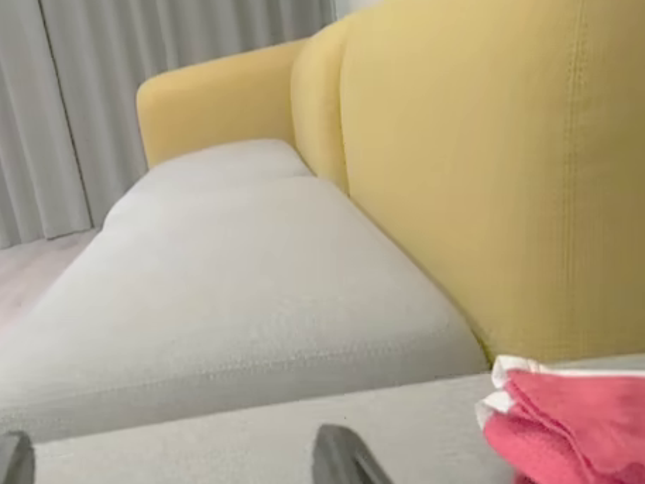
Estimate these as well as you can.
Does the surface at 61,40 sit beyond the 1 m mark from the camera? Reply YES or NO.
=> YES
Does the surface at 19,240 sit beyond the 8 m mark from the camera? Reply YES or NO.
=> NO
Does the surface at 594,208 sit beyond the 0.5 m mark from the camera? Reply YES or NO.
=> YES
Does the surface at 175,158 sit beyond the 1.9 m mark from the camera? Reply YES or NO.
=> YES
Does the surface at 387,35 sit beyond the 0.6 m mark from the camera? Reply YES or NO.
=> YES
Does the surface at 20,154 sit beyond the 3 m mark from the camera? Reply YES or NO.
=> YES
